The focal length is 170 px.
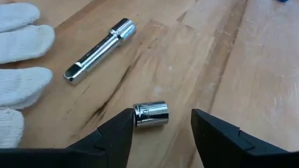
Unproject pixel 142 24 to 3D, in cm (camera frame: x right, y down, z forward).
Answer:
(-0.6, -5.9, 17.1)

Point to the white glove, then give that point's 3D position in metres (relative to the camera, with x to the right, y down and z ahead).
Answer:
(7,72), at (-0.095, -0.008, 0.111)

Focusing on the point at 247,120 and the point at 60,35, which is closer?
the point at 247,120

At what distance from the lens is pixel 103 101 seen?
4.73 inches

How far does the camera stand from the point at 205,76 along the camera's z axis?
0.145 meters

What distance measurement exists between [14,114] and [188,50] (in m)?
0.139

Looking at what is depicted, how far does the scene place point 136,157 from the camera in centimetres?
10.3

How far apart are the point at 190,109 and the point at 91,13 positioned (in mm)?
132

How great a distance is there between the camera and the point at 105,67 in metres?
0.137

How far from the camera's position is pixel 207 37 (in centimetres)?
17.3

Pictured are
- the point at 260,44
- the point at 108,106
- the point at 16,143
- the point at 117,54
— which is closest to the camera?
the point at 16,143

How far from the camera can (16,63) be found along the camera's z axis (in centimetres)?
12.5

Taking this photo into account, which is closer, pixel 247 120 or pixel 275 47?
pixel 247 120

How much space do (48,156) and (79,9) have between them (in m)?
0.172

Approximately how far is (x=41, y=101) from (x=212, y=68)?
0.135 m

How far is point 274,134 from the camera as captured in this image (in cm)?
12.4

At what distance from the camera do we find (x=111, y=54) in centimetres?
14.5

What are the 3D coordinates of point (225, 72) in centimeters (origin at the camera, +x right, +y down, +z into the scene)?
(6.7, -1.0, 15.1)
